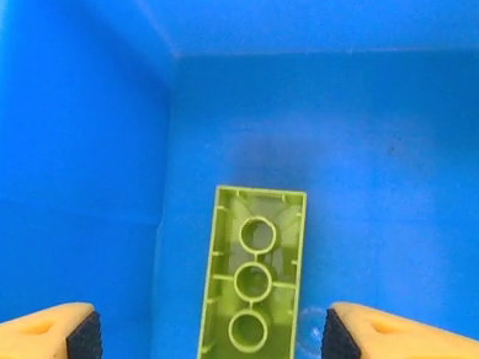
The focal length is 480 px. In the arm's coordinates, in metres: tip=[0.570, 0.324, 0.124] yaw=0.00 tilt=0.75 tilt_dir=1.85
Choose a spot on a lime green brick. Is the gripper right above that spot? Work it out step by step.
Lime green brick: at (251, 290)
Spot straight below the gripper: (263, 304)
Gap right in the picture ≈ -0.005 m
Gap up in the picture ≈ 0.004 m
Picture right, in the arm's axes = (cos(yaw), sin(yaw)) = (cos(0.00), sin(0.00)) = (1.000, 0.000)
Picture up, in the arm's axes = (-sin(yaw), cos(yaw)) = (0.000, 1.000)
Move = gap right × picture right + gap up × picture up = -0.005 × (1.000, 0.000) + 0.004 × (0.000, 1.000) = (-0.005, 0.004) m
New position = tip + move = (0.570, 0.324) + (-0.005, 0.004) = (0.565, 0.328) m
Length of the move = √((-0.005)² + 0.004²) = 0.006 m
Lined up (within 0.02 m)? 0.006 < 0.02, so yes
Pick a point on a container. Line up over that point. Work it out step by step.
Container: at (63, 44)
Spot straight below the gripper: (263, 304)
Gap right in the picture ≈ -0.041 m
Gap up in the picture ≈ 0.066 m
Picture right, in the arm's axes = (cos(yaw), sin(yaw)) = (cos(0.00), sin(0.00)) = (1.000, 0.000)
Picture up, in the arm's axes = (-sin(yaw), cos(yaw)) = (0.000, 1.000)
Move = gap right × picture right + gap up × picture up = -0.041 × (1.000, 0.000) + 0.066 × (0.000, 1.000) = (-0.041, 0.066) m
New position = tip + move = (0.570, 0.324) + (-0.041, 0.066) = (0.529, 0.390) m
Length of the move = √((-0.041)² + 0.066²) = 0.078 m
Lined up already (within 0.02 m)? 0.078 ≥ 0.02, so no
